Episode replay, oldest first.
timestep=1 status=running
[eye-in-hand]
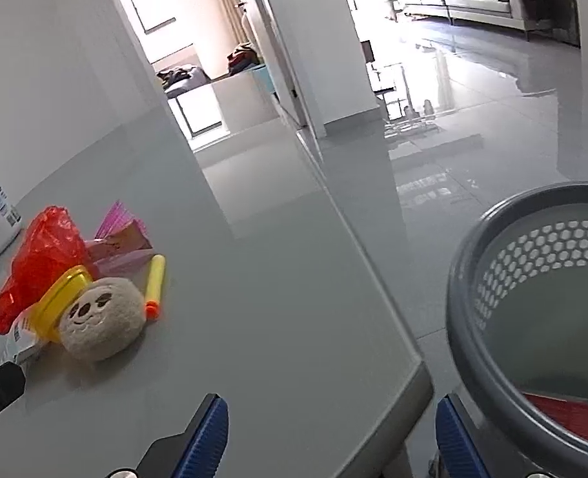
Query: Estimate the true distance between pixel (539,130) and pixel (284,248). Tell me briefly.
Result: It's about 2.11 m.
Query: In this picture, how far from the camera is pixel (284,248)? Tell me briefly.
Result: Close to 0.31 m.
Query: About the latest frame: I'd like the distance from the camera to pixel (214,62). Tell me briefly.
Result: Looks like 5.56 m.
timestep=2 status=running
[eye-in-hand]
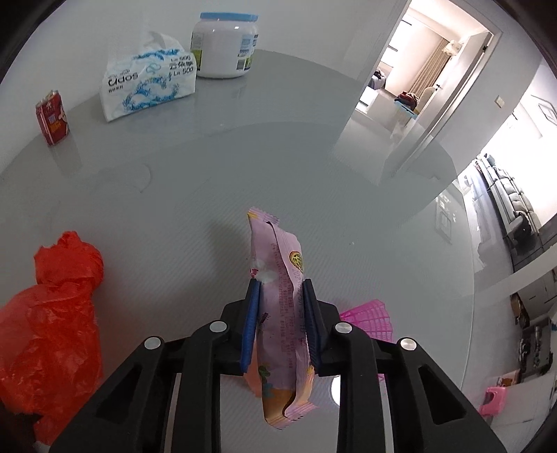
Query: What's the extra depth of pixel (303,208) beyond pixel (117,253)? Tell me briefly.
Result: It's 0.07 m deeper.
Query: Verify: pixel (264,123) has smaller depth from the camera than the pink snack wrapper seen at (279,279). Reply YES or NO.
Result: NO
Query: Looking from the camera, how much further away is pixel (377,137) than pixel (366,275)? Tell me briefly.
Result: Looks like 0.17 m.
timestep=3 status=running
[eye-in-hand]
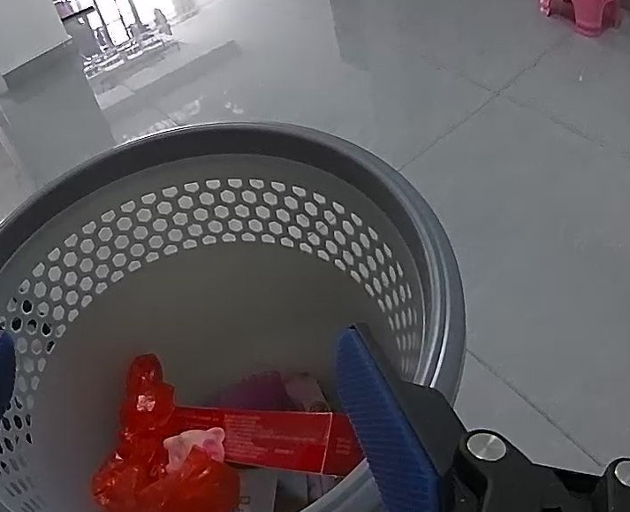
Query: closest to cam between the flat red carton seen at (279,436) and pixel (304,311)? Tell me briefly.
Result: The flat red carton seen at (279,436) is closer to the camera.
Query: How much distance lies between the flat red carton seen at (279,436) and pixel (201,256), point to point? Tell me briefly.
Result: It's about 0.14 m.
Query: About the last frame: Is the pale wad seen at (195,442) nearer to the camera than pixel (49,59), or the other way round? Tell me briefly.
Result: The pale wad seen at (195,442) is nearer.
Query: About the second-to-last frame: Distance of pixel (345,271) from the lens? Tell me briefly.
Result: It's 0.19 m away.
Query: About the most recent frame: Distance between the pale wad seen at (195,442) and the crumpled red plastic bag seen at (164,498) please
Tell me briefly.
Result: I get 0.04 m.
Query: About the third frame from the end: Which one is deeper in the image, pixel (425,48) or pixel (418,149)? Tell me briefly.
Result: Pixel (425,48) is the more distant one.
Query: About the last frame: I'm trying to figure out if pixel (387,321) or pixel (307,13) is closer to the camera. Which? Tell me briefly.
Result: Pixel (387,321) is the nearer one.
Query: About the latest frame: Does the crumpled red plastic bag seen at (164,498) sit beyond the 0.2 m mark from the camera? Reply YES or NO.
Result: YES
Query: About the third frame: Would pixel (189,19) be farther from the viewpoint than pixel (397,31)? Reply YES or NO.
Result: YES
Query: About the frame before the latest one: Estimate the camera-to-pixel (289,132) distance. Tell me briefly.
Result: Looks like 0.29 m.
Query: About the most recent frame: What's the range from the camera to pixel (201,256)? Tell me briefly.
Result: Approximately 0.37 m.
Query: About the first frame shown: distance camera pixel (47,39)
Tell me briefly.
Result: Looks like 1.63 m.
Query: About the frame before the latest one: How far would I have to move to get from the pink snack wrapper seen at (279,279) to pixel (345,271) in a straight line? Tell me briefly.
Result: Just about 0.10 m.
